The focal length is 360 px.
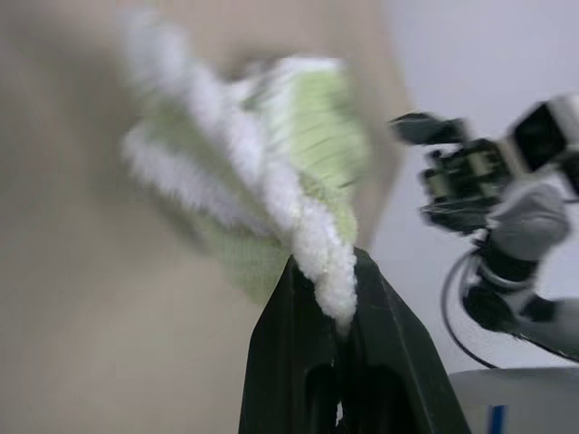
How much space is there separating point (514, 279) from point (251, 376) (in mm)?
427

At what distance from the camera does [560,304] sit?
1.317ft

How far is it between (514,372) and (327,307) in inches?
13.89

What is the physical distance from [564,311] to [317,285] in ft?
1.490

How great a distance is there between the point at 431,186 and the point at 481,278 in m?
0.198

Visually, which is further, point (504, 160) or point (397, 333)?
point (504, 160)

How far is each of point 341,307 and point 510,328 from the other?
1.491ft

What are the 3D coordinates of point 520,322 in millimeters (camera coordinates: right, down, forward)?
(272, 123, 414)

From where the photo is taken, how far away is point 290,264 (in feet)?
0.232

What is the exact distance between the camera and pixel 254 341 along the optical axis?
0.213 ft

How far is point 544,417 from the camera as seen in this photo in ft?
0.896

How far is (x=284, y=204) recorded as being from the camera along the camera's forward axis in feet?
0.233

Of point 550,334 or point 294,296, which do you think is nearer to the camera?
point 294,296

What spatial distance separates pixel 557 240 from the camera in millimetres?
343

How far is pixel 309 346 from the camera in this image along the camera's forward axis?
0.199 feet

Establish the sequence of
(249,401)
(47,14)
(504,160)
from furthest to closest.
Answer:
(504,160) > (47,14) > (249,401)

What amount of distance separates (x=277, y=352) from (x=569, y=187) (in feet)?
0.910

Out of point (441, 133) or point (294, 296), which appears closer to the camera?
point (294, 296)

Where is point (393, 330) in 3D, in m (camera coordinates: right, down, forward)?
(0.018, 0.020, 0.063)

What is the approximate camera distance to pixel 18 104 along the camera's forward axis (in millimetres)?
134

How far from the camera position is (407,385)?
57 millimetres

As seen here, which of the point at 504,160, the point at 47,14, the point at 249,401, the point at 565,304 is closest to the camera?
the point at 249,401

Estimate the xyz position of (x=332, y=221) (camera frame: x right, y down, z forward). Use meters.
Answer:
(0.009, 0.001, 0.071)
